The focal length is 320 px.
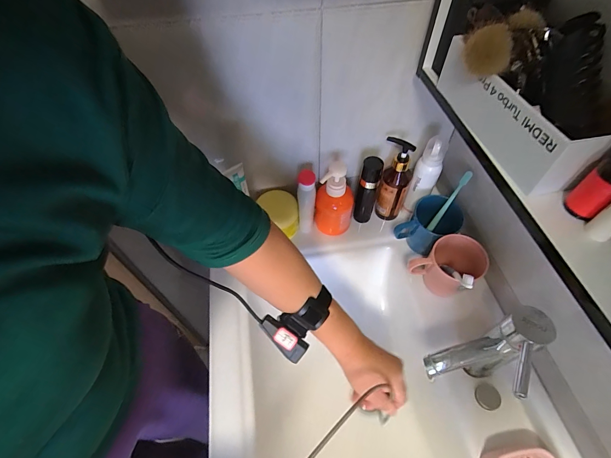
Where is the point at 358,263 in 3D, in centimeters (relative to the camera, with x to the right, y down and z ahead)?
(10.5, 6.8, 63.7)

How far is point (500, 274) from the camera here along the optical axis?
513 mm

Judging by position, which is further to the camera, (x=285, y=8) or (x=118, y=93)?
(x=285, y=8)

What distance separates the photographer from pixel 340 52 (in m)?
0.482

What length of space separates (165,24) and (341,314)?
425mm

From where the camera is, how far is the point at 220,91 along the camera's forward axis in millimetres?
487

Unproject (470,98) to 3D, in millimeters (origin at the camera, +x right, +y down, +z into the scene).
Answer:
(176, -139, 342)

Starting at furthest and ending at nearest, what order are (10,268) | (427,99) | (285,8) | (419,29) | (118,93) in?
(427,99)
(419,29)
(285,8)
(118,93)
(10,268)

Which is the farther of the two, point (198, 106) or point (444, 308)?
point (444, 308)

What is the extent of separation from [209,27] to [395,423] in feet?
2.229

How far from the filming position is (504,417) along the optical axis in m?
0.466

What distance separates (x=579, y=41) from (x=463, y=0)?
6.65 inches

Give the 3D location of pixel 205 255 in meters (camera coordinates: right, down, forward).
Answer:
(-0.113, 0.030, 0.361)

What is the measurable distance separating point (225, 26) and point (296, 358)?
42.3 cm

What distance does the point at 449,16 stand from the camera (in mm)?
402

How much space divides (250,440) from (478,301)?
1.389ft

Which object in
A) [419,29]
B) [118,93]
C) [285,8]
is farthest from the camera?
[419,29]

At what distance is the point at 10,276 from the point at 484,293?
596 millimetres

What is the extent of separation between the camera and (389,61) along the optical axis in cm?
48.2

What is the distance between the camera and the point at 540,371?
439 millimetres

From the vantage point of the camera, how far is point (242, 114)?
50.9cm

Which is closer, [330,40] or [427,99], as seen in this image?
[330,40]

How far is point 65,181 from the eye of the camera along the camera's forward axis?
0.573 feet
